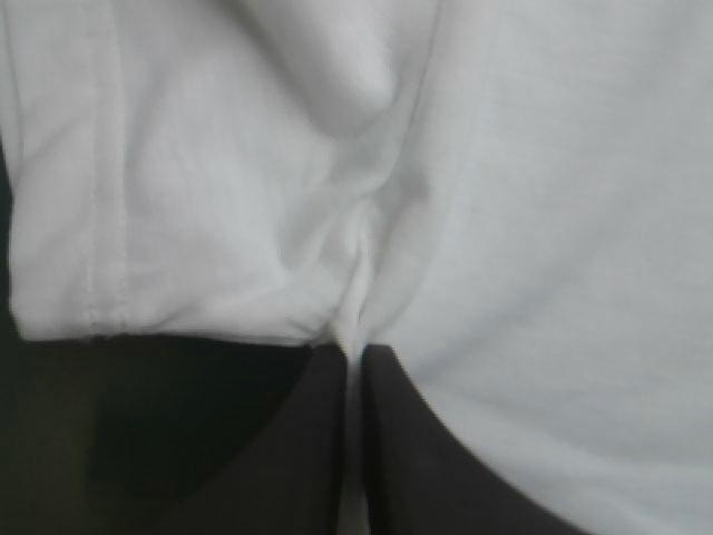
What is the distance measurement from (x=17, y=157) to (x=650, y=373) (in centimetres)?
14.5

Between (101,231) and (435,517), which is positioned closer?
(435,517)

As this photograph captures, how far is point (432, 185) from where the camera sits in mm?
122

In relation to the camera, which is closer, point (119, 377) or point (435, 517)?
point (435, 517)

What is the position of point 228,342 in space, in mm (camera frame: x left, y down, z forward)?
(26, 21, 115)

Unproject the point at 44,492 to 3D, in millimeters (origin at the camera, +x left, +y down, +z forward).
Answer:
(60, 49, 107)

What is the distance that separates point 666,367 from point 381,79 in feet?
0.30

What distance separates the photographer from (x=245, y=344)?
11.5 centimetres

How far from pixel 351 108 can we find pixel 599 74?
0.06 m

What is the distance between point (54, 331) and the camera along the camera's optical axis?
11.0 centimetres

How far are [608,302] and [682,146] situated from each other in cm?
4.2

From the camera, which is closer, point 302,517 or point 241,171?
point 302,517

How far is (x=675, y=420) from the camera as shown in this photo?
0.413 ft

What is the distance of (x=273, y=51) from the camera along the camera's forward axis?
120mm

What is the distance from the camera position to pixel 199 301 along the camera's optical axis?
0.373 feet

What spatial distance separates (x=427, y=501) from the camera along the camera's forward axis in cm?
6.4

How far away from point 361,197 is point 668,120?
0.250ft

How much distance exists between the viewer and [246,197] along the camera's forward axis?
119mm

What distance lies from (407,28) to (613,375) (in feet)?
0.30

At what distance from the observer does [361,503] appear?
0.11 metres

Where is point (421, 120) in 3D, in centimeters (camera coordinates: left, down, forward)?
(-1.5, -2.7, 12.3)
